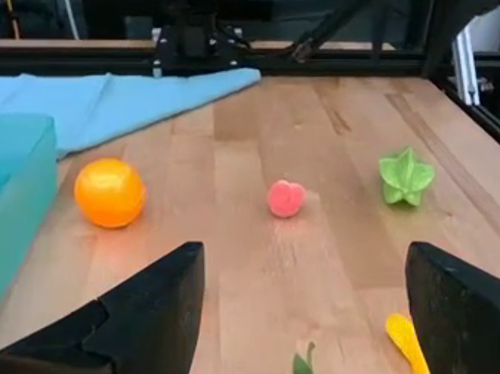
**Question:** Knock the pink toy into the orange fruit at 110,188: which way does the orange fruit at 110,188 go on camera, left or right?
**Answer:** left

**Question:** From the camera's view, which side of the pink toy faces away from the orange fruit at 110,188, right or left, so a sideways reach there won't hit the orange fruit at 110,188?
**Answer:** right

